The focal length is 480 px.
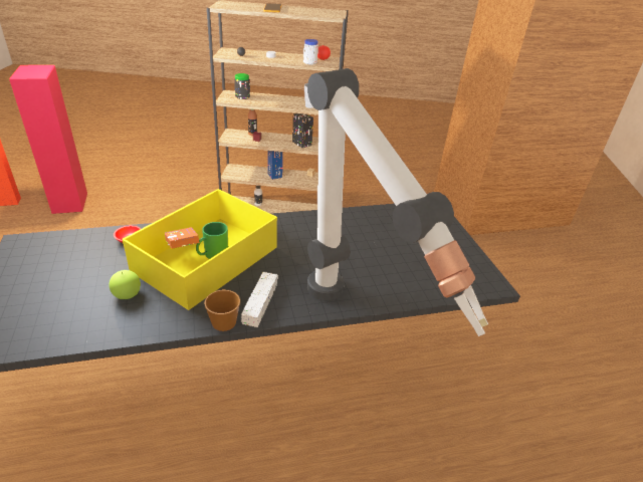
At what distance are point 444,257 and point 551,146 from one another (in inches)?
79.40

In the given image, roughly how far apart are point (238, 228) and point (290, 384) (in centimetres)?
69.2

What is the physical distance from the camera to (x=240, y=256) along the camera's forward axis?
1441 mm

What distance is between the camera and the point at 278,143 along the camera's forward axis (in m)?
2.644

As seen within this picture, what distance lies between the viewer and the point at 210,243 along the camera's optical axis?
1475mm

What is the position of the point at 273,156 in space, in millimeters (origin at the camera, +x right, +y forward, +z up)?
(-266, 2679, 471)

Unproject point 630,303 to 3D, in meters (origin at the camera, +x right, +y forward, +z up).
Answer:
(1.552, 2.464, -0.316)

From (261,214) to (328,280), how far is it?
33.6cm

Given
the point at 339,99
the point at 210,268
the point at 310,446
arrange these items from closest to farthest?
the point at 339,99 → the point at 210,268 → the point at 310,446

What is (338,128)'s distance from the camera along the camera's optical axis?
3.746ft

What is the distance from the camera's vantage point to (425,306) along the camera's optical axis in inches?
55.55

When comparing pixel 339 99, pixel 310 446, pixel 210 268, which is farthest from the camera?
pixel 310 446

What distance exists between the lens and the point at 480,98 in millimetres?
2572

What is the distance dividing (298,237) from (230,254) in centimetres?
31.6

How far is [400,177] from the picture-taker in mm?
986

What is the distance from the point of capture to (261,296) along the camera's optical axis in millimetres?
1344

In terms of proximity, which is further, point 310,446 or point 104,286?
point 310,446

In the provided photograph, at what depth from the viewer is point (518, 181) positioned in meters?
2.703

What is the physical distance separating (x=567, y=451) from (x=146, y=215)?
236.5cm

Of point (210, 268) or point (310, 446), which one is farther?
point (310, 446)

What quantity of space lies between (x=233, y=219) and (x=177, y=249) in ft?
0.722

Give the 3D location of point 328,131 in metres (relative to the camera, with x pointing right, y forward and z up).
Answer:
(0.015, 1.144, 0.260)

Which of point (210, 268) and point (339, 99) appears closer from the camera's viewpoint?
point (339, 99)
